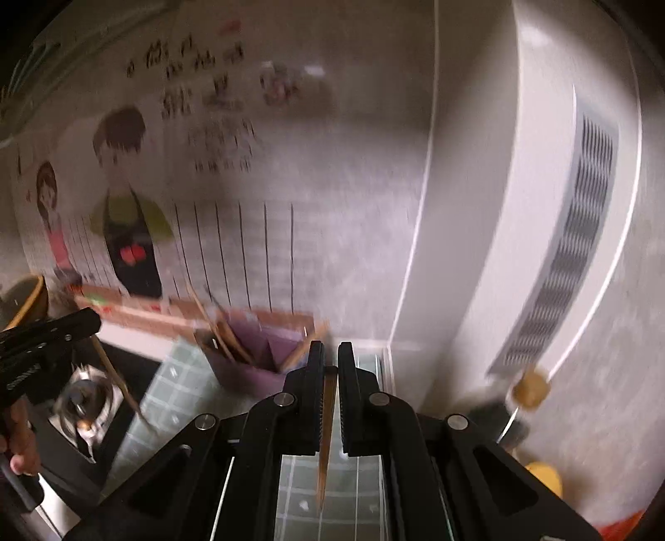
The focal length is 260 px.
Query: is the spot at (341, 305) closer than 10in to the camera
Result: no
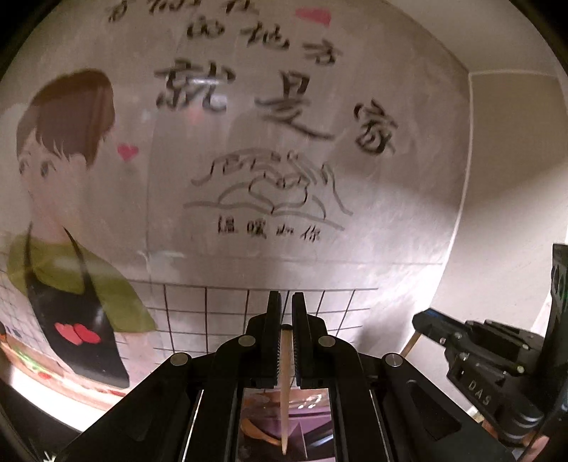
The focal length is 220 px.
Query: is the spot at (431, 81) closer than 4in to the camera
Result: no
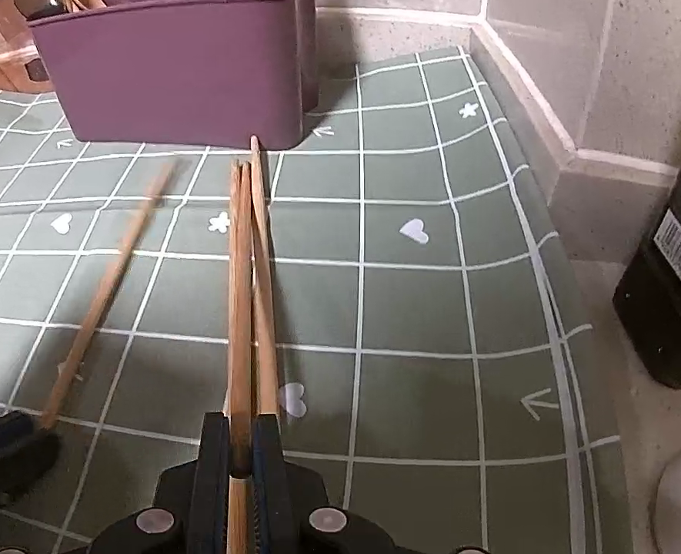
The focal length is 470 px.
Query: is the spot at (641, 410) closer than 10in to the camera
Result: yes
